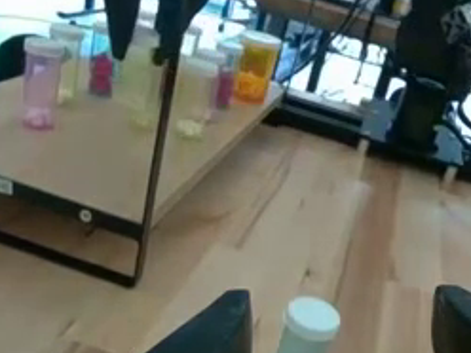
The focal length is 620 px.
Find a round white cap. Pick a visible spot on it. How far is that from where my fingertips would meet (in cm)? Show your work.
Where the fingertips would meet: at (342, 317), depth: about 11.0 cm
Round white cap: at (310, 319), depth: about 29.9 cm
Forward = object depth - fingertip depth = 29.9 - 11.0 = 18.9 cm
Right of the fingertips: about 0.2 cm
Down from the fingertips: about 3.4 cm
Total distance = sqrt(forward^2 + right^2 + down^2) = sqrt(18.9^2 + 0.2^2 + 3.4^2) = 19.2 cm
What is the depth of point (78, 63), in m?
0.524
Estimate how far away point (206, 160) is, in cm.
48.2
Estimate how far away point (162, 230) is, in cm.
46.1
